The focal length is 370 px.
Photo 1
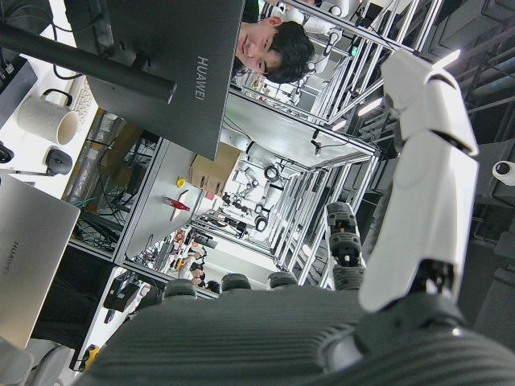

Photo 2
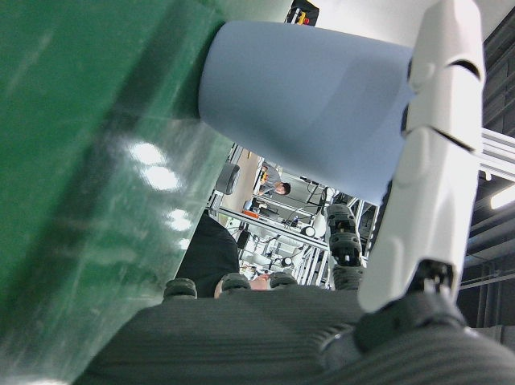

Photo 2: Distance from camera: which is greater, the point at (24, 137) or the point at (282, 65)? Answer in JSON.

{"result": "point at (282, 65)"}

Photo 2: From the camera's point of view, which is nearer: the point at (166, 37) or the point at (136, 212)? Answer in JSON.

{"result": "point at (166, 37)"}

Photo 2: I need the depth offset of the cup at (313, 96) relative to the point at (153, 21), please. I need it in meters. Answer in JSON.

{"result_m": 0.043}

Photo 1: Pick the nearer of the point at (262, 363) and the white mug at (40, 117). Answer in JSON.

{"result": "point at (262, 363)"}

